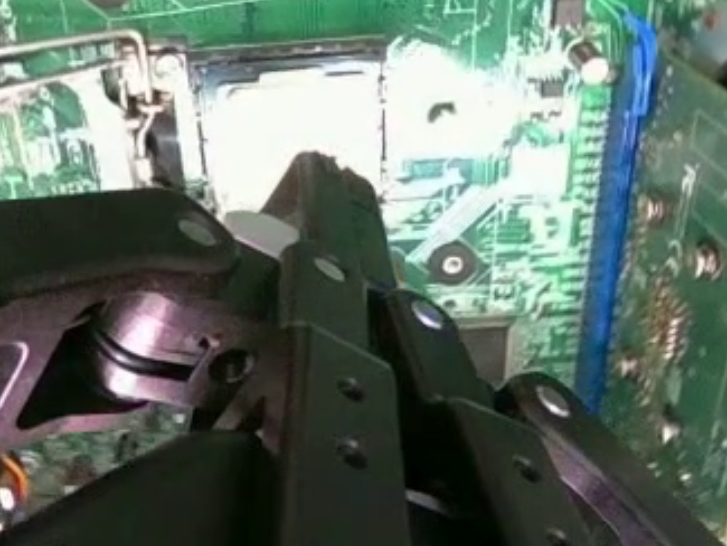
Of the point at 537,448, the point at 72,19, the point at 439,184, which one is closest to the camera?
the point at 537,448

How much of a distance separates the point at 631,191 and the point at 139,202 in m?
0.130

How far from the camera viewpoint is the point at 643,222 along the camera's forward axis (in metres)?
0.201

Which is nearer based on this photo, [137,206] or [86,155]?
[137,206]

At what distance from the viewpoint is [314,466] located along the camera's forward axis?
0.259ft

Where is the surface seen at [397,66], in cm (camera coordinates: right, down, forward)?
(0.7, -4.6, 19.7)

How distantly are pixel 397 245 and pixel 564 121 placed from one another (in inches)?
1.91

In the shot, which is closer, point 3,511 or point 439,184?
point 439,184

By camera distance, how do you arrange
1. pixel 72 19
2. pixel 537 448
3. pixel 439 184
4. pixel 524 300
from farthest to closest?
pixel 524 300, pixel 439 184, pixel 72 19, pixel 537 448

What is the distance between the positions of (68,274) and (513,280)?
0.155 m

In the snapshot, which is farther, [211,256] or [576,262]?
[576,262]

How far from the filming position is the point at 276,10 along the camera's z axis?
18.8cm

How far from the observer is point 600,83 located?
205 mm

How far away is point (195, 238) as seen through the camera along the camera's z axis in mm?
111

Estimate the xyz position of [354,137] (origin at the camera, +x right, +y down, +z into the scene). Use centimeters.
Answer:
(-0.2, -3.0, 20.0)

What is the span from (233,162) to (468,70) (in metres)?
0.056

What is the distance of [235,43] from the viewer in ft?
0.626

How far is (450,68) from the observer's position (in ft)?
0.654

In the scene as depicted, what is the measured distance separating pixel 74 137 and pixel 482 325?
0.113 m

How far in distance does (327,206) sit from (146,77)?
6.6 cm

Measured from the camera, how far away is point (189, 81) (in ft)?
0.630

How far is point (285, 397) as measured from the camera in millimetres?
89

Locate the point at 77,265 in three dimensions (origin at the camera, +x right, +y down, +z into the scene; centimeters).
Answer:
(-3.1, -0.1, 9.4)
